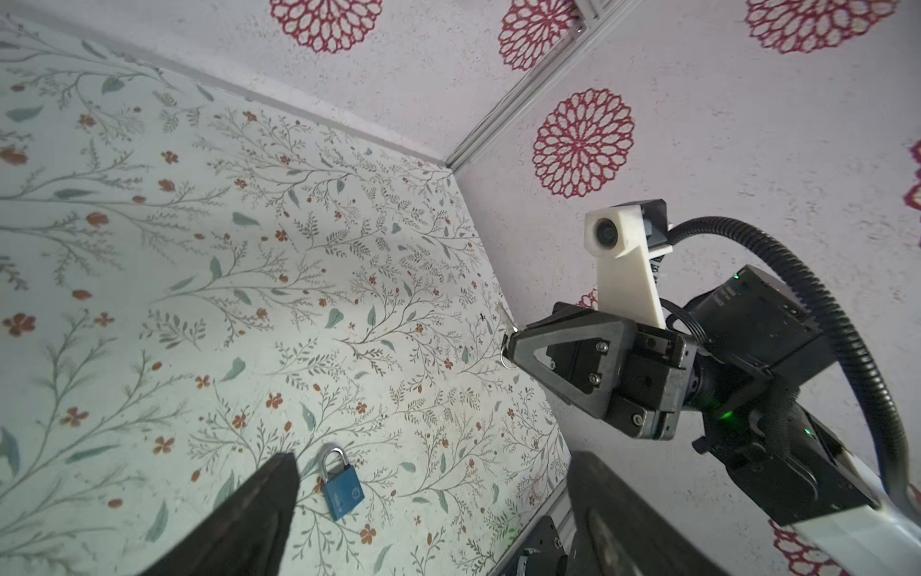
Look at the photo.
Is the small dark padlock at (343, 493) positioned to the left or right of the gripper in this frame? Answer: left
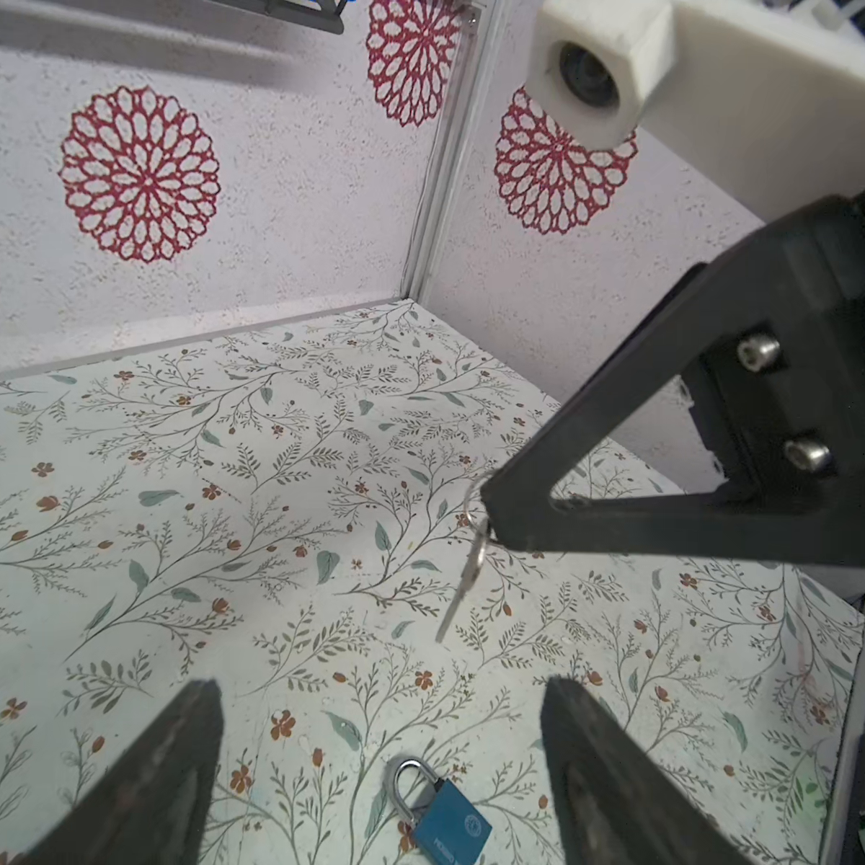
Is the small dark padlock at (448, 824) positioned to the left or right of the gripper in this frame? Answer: right
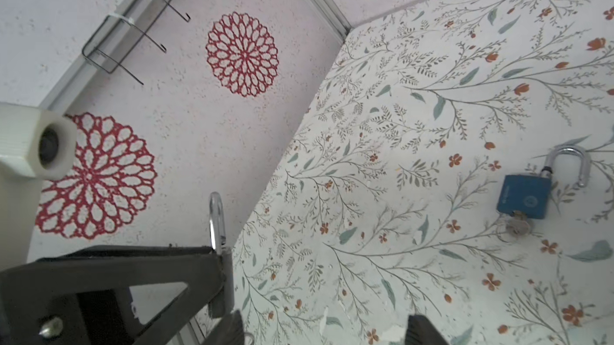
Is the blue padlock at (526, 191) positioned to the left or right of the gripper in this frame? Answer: right
